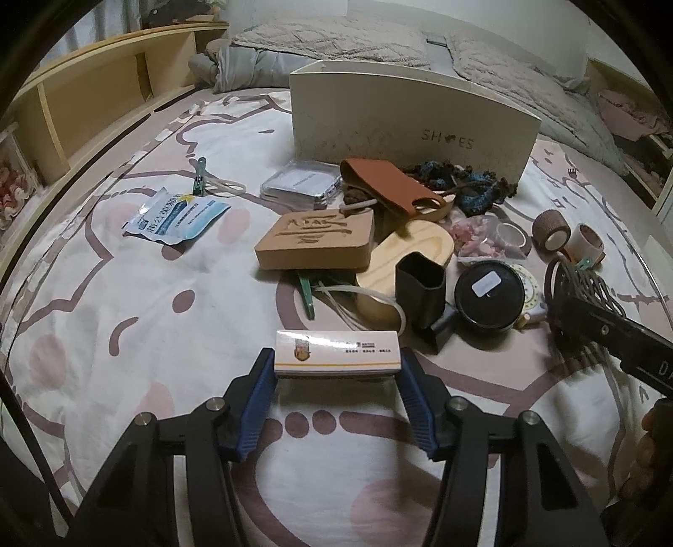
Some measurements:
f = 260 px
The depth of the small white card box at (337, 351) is 107 mm.
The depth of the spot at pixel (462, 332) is 152 mm.
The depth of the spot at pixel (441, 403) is 76 mm.
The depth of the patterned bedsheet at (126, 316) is 135 mm.
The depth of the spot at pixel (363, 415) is 117 mm.
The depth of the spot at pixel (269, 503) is 85 mm.
